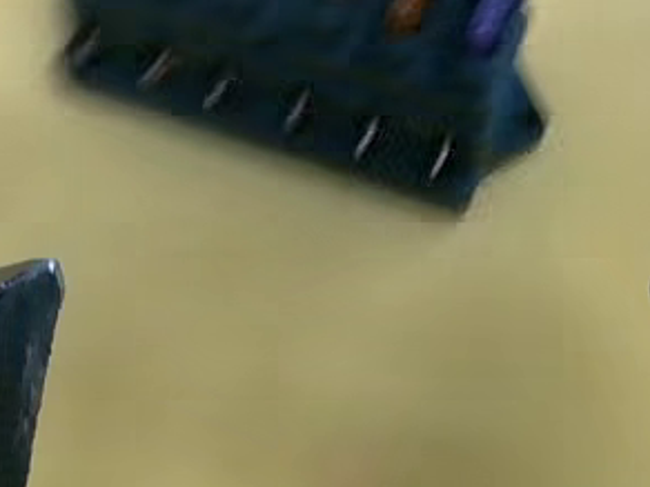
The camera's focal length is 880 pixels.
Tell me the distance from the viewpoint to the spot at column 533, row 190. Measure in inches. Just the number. 7.2
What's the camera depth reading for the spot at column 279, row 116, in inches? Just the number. 6.8
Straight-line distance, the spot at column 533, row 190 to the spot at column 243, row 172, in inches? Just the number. 2.4
